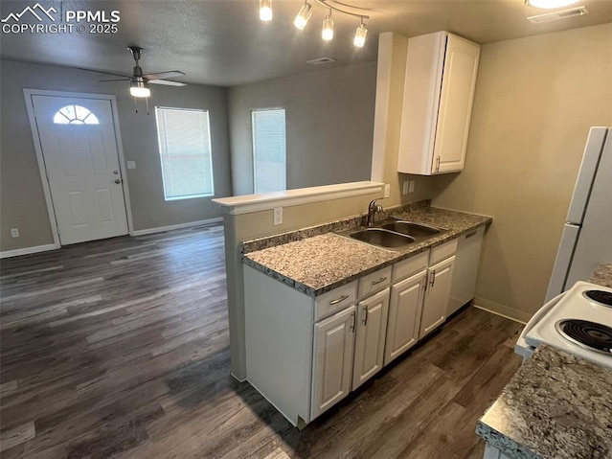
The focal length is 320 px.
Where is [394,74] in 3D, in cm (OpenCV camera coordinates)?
(70, -124, 257)

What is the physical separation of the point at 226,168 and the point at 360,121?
3.20 meters

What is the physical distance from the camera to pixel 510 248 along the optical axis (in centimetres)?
290

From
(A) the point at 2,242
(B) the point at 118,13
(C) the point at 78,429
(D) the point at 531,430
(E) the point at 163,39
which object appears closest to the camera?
(D) the point at 531,430

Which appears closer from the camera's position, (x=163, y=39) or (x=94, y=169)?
(x=163, y=39)

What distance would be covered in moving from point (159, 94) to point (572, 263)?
18.4ft

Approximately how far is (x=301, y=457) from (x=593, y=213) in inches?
86.0

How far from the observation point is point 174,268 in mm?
4041

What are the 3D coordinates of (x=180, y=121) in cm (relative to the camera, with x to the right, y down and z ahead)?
(-215, -185, 551)

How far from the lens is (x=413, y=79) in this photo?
2.60m

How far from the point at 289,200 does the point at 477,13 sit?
170 cm

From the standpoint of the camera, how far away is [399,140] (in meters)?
2.80

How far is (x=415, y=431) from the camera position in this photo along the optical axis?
184 centimetres

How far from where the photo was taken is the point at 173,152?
18.1 feet

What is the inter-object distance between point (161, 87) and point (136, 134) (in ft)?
2.77

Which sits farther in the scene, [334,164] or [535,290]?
[334,164]

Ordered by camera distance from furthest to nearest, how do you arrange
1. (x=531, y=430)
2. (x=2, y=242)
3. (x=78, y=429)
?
1. (x=2, y=242)
2. (x=78, y=429)
3. (x=531, y=430)

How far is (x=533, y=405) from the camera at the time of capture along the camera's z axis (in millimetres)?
840

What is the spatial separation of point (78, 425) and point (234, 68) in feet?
12.7

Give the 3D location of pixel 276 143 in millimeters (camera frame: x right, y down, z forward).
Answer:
(-486, -1410, 5258)

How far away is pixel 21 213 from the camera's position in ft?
14.1

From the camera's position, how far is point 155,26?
2.44 meters

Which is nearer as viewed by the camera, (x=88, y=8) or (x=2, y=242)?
(x=88, y=8)
